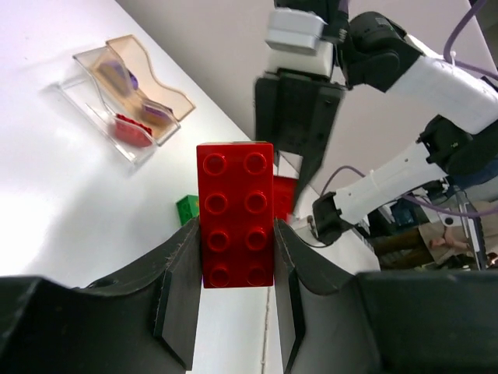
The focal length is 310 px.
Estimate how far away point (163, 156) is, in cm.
53.6
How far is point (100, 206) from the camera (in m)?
0.40
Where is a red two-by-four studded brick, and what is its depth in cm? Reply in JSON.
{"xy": [234, 171], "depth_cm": 12.8}
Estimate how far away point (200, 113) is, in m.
0.70
